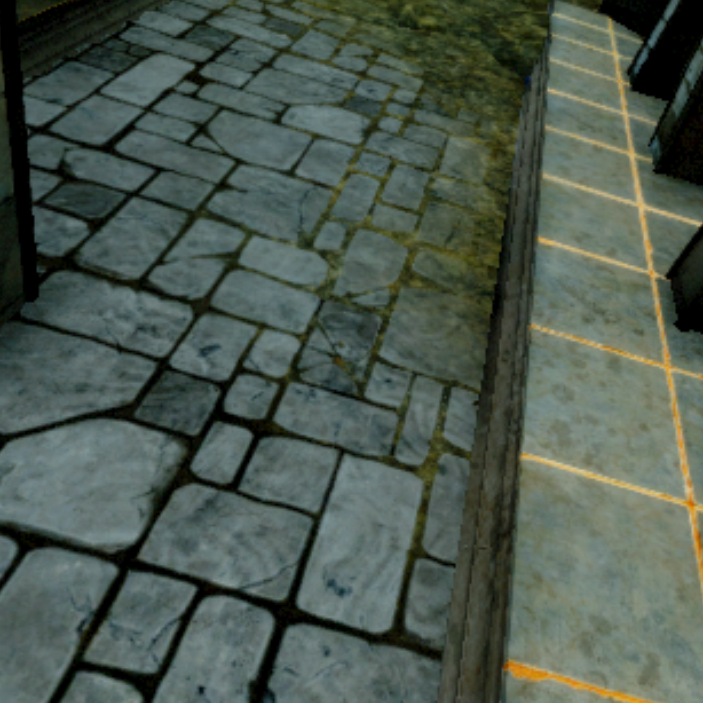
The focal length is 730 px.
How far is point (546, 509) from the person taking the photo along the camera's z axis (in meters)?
3.56

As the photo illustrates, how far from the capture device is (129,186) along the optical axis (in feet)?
17.8

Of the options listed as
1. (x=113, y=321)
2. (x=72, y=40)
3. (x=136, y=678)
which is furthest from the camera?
(x=72, y=40)

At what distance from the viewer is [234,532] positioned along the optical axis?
355 centimetres

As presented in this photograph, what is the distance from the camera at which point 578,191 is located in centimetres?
619

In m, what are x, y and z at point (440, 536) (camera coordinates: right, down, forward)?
(0.46, 0.91, 3.70)

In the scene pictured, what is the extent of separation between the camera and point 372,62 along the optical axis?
8.21 meters

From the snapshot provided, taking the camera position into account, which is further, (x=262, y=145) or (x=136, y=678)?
(x=262, y=145)

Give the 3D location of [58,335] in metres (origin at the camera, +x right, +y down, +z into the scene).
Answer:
(-1.58, -0.11, 4.25)

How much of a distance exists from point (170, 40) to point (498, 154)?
138 inches

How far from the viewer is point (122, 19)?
24.7 ft

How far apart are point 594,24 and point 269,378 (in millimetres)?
9081

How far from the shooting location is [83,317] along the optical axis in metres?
4.38

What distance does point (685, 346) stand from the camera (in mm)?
4774

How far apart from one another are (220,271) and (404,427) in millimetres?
1661

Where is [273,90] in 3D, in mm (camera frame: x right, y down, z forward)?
(-733, -2563, 7111)

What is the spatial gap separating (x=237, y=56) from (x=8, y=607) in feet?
19.6

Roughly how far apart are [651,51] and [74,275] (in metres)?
7.07

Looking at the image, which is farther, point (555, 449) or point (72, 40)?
point (72, 40)

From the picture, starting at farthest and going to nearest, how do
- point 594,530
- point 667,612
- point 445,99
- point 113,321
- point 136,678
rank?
point 445,99 > point 113,321 > point 594,530 > point 667,612 > point 136,678

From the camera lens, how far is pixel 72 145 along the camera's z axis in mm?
5688

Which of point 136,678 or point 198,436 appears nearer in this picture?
point 136,678

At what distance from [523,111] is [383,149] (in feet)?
7.61
